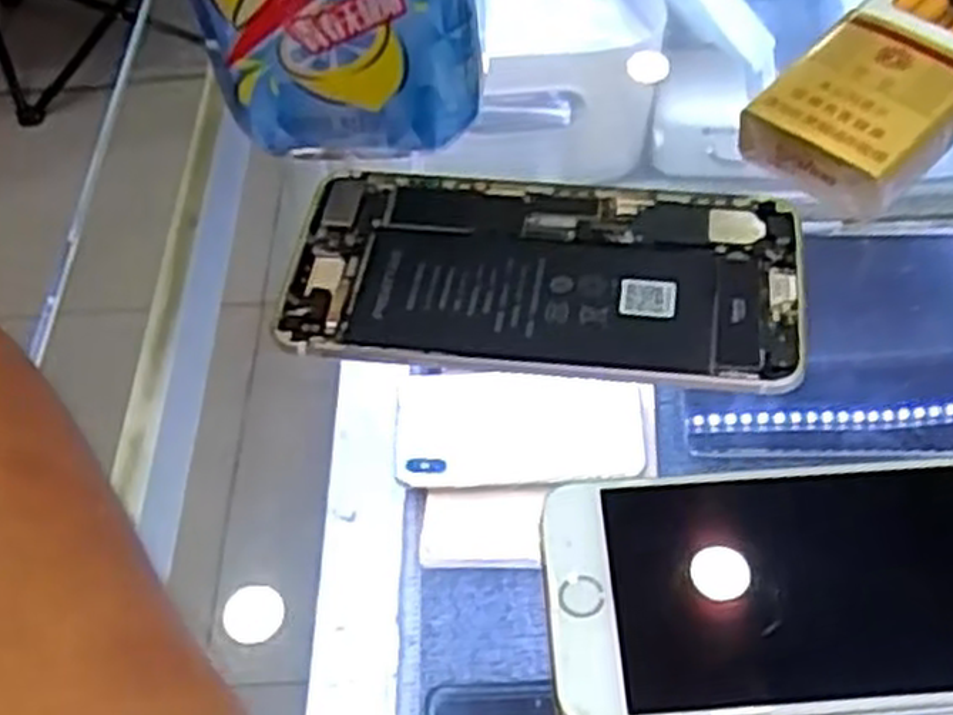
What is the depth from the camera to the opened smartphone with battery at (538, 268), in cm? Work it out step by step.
Edges: (294, 261), (806, 298)
Actual span across the view ≈ 15.9 cm
Span in the image = sqrt((806 - 294)^2 + (298 - 261)^2) = 513 px
Focal length ≈ 1050 px
Distance = focal length * actual span / span in the image = 1050 * 15.9 / 513 = 32.5 cm
